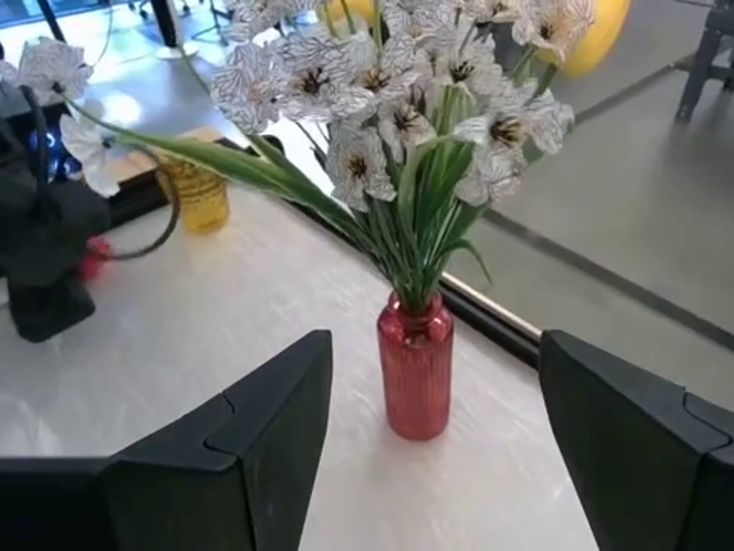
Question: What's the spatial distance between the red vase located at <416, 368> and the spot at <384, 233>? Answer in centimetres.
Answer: About 12.3 cm.

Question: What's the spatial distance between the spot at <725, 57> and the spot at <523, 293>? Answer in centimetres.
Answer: About 181.0 cm.

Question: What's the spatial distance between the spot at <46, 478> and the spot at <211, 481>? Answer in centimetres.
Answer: About 1.8 cm.

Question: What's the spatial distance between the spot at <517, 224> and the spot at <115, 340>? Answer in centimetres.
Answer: About 174.5 cm.

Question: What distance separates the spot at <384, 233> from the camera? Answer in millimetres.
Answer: 253 mm or so.

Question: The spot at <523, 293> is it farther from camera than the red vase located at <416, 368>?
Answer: yes

